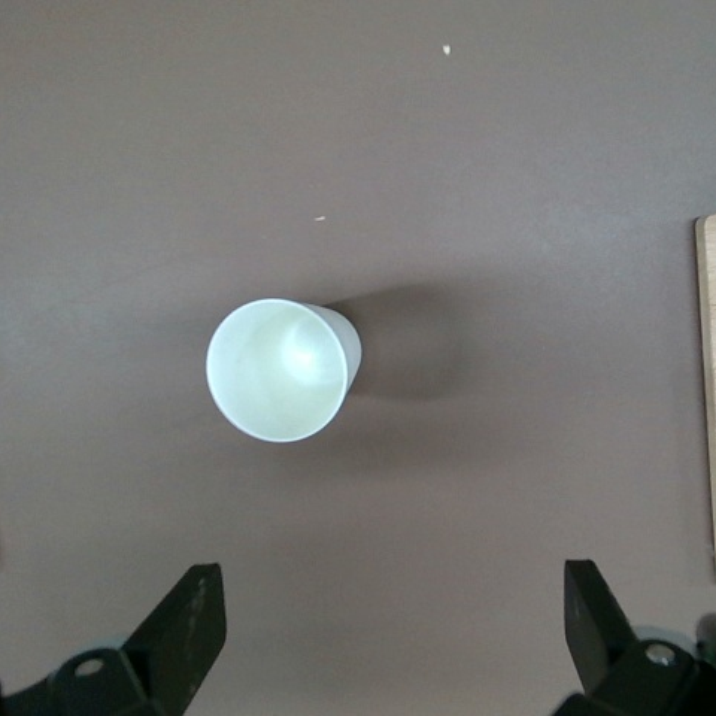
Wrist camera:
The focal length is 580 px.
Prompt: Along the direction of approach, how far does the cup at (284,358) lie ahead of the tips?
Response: Projected onto the approach axis, the distance from the fingertips to the cup at (284,358) comes to 22.3 cm.

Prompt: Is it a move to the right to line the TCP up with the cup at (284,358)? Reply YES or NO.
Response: NO.

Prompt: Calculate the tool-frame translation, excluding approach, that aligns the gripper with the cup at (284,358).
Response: The sideways and vertical offset from the gripper's axis to the cup at (284,358) is 8.4 cm to the left and 3.5 cm up.

